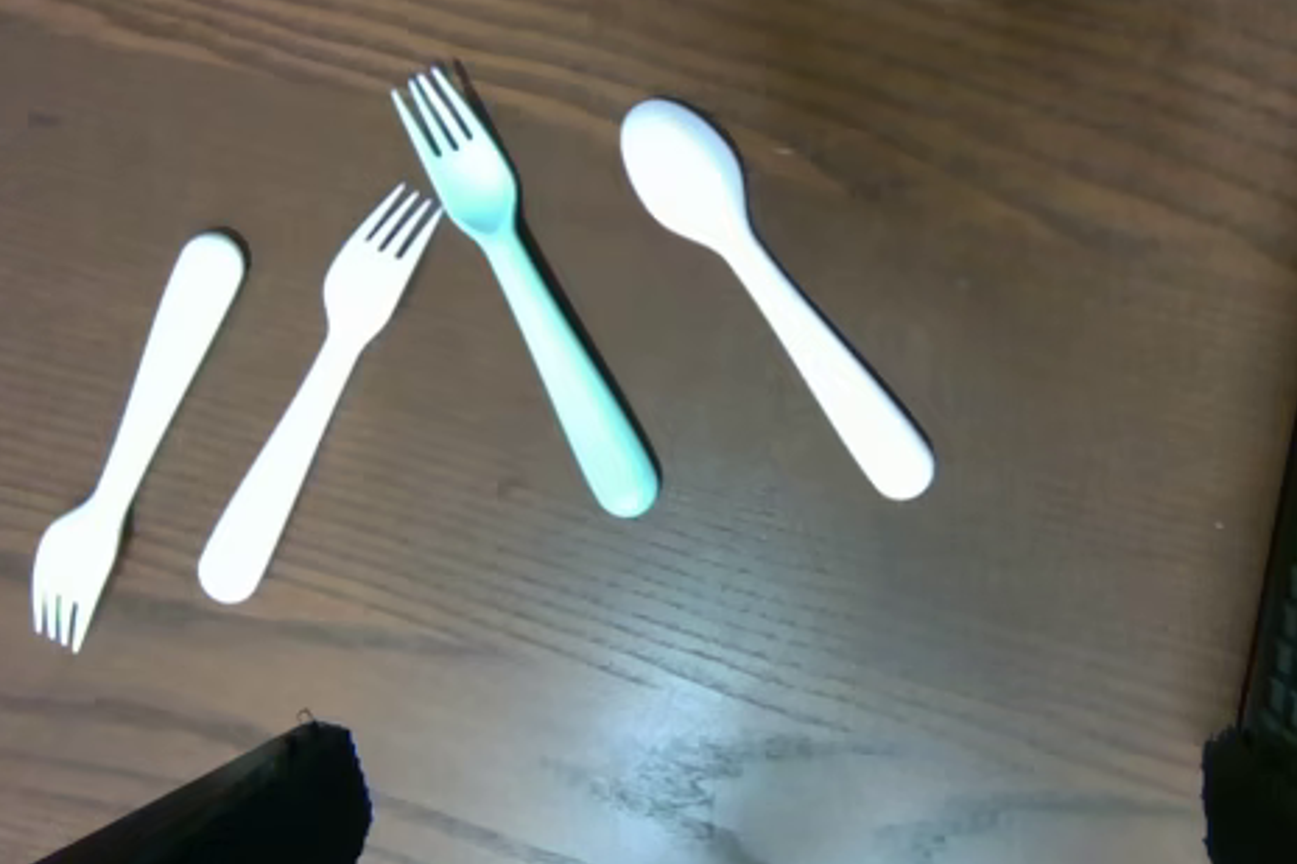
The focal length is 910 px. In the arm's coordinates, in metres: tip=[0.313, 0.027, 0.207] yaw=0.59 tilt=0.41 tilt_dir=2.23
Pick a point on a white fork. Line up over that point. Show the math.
White fork: pixel (378, 258)
Going straight down, the gripper lands at: (789, 522)
Error right in the picture ≈ -0.140 m
Error up in the picture ≈ 0.089 m
Picture right, in the arm's axes = (cos(yaw), sin(yaw)) = (cos(0.59), sin(0.59)) = (0.831, 0.556)
Picture up, in the arm's axes = (-sin(yaw), cos(yaw)) = (-0.556, 0.831)
Move = error right × picture right + error up × picture up = -0.140 × (0.831, 0.556) + 0.089 × (-0.556, 0.831) = (-0.166, -0.004) m
Target = tip + move = (0.313, 0.027) + (-0.166, -0.004) = (0.147, 0.023) m
Length of the move = √((-0.166)² + (-0.004)²) = 0.166 m
Lined up before the move (within 0.02 m)? 0.166 ≥ 0.02, so no
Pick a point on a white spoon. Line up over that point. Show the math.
White spoon: pixel (683, 163)
Going straight down, the gripper lands at: (789, 522)
Error right in the picture ≈ -0.035 m
Error up in the picture ≈ 0.120 m
Picture right, in the arm's axes = (cos(yaw), sin(yaw)) = (cos(0.59), sin(0.59)) = (0.831, 0.556)
Picture up, in the arm's axes = (-sin(yaw), cos(yaw)) = (-0.556, 0.831)
Move = error right × picture right + error up × picture up = -0.035 × (0.831, 0.556) + 0.120 × (-0.556, 0.831) = (-0.096, 0.080) m
Target = tip + move = (0.313, 0.027) + (-0.096, 0.080) = (0.217, 0.107) m
Length of the move = √((-0.096)² + 0.080²) = 0.125 m
Lined up before the move (within 0.02 m)? 0.125 ≥ 0.02, so no
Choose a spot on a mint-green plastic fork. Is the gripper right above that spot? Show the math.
Mint-green plastic fork: pixel (459, 149)
Going straight down, the gripper lands at: (789, 522)
Error right in the picture ≈ -0.111 m
Error up in the picture ≈ 0.125 m
Picture right, in the arm's axes = (cos(yaw), sin(yaw)) = (cos(0.59), sin(0.59)) = (0.831, 0.556)
Picture up, in the arm's axes = (-sin(yaw), cos(yaw)) = (-0.556, 0.831)
Move = error right × picture right + error up × picture up = -0.111 × (0.831, 0.556) + 0.125 × (-0.556, 0.831) = (-0.162, 0.042) m
Target = tip + move = (0.313, 0.027) + (-0.162, 0.042) = (0.151, 0.069) m
Length of the move = √((-0.162)² + 0.042²) = 0.167 m
Lined up (within 0.02 m)? 0.167 ≥ 0.02, so no
